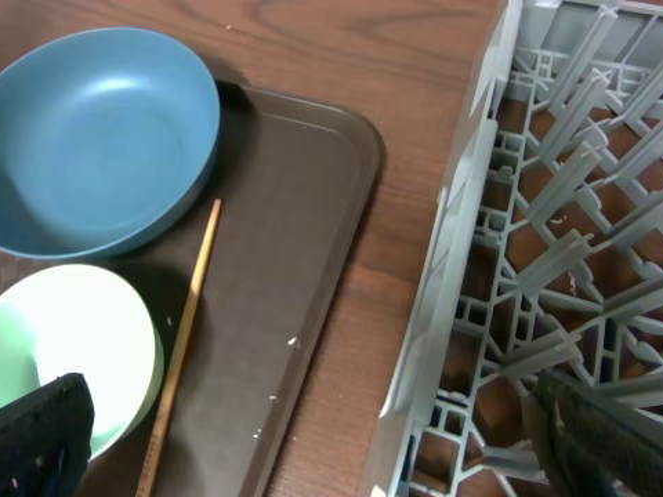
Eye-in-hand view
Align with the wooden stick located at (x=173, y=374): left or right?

left

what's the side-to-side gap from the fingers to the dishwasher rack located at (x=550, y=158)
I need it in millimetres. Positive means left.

-174

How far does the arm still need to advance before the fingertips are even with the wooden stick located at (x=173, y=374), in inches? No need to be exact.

6

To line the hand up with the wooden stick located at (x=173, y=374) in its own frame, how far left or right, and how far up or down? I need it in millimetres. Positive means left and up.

86, -127

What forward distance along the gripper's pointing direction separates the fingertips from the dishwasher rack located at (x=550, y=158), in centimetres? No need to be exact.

24

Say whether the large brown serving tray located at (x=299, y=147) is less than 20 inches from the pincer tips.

Yes.

